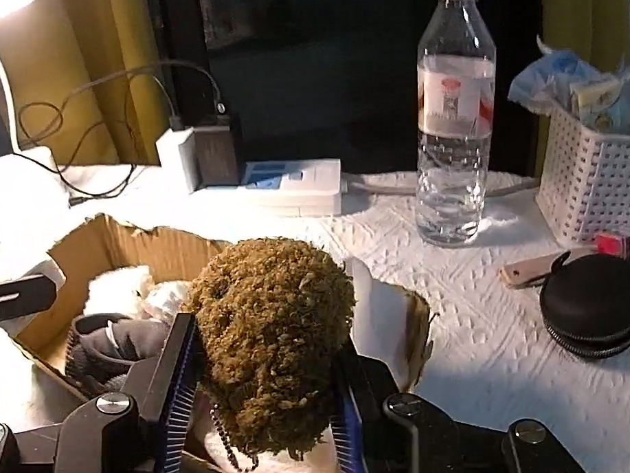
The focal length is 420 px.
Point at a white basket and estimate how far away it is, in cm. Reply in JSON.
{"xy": [600, 169], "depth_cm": 25.9}
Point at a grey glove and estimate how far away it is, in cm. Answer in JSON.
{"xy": [113, 348], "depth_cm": 23.2}
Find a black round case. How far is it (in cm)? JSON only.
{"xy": [593, 306], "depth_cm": 20.5}
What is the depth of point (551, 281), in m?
0.247
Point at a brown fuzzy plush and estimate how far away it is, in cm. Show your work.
Location: (274, 334)
Opposite edges: (205, 363), (349, 334)
Size in pixels = sqrt((349 - 205)**2 + (363 - 334)**2) = 147 px
Physical size ~ 3.9 cm
Depth = focal length * physical size / size in pixels = 420 * 3.9 / 147 = 11.1 cm
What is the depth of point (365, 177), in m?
0.451
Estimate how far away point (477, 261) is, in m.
0.319
